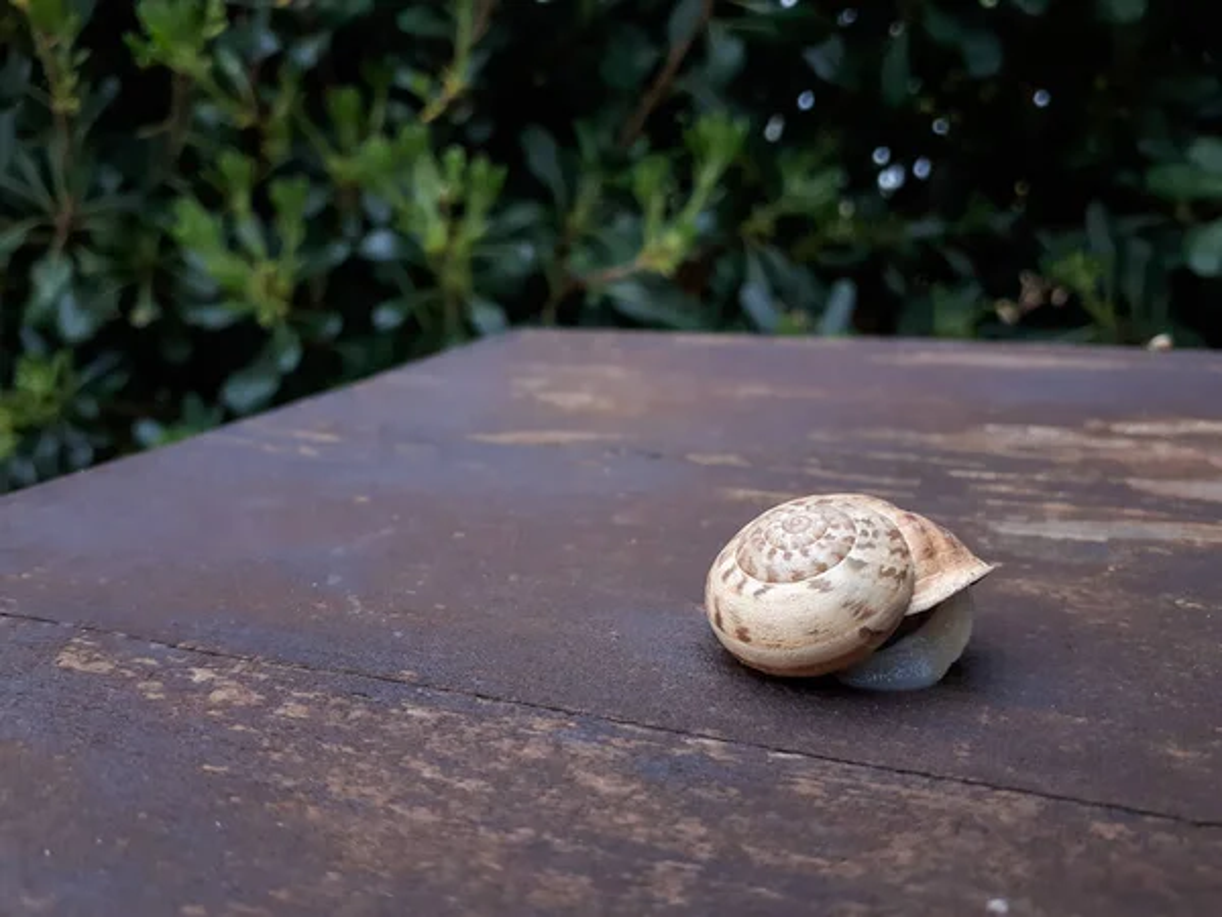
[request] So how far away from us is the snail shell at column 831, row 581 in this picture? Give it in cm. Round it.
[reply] 19 centimetres.
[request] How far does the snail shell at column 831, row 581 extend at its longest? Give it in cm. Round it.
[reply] 3 centimetres.
